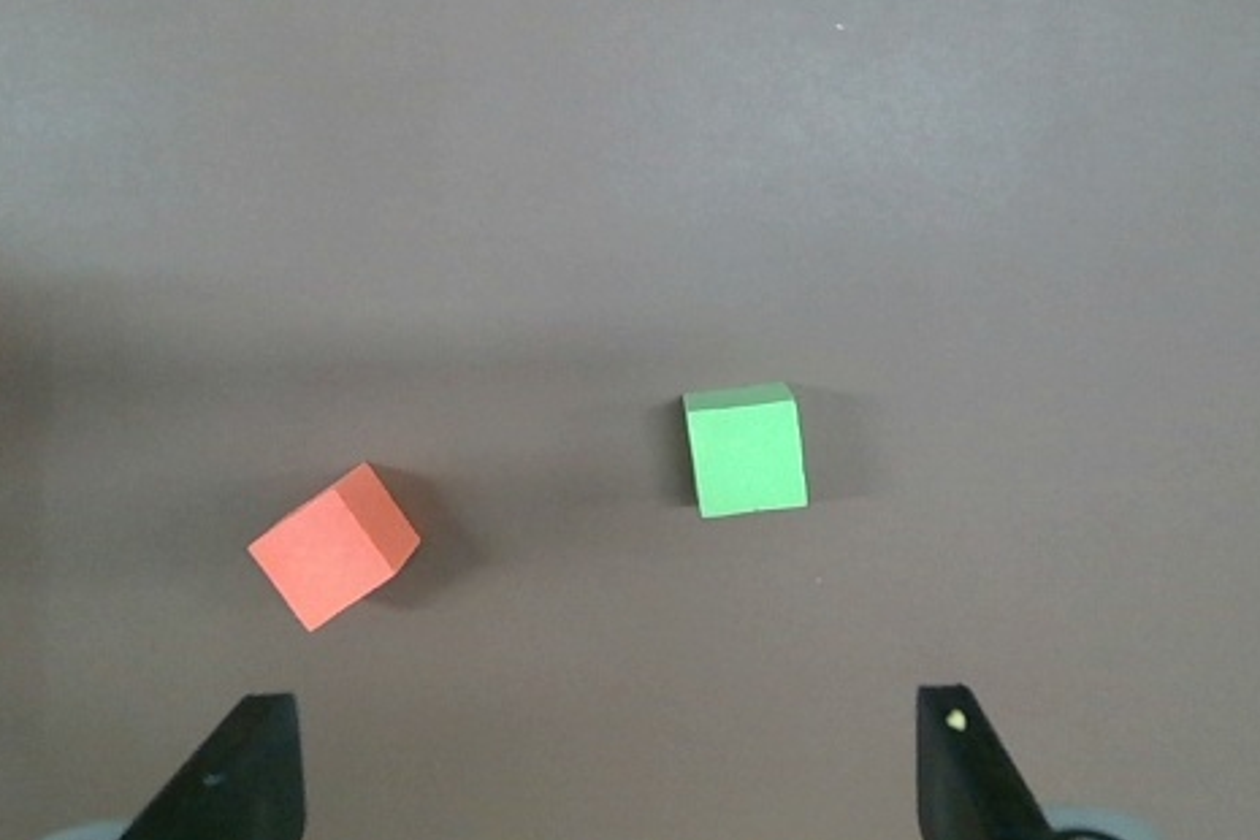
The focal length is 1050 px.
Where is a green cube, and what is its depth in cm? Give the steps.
Location: (743, 453)
Edges: (688, 457), (804, 443)
Apparent size = √((804 - 688)² + (457 - 443)²) = 117 px
True size ≈ 6.2 cm
Distance from the camera = focal length · true size / apparent size = 1050 · 6.2 / 117 = 55.6 cm
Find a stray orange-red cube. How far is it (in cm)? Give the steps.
Location: (334, 546)
Edges: (278, 589), (398, 507)
Apparent size = √((398 - 278)² + (589 - 507)²) = 145 px
True size ≈ 7.9 cm
Distance from the camera = focal length · true size / apparent size = 1050 · 7.9 / 145 = 57.2 cm
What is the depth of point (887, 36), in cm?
59.5
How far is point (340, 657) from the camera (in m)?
0.643
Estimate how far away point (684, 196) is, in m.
0.607
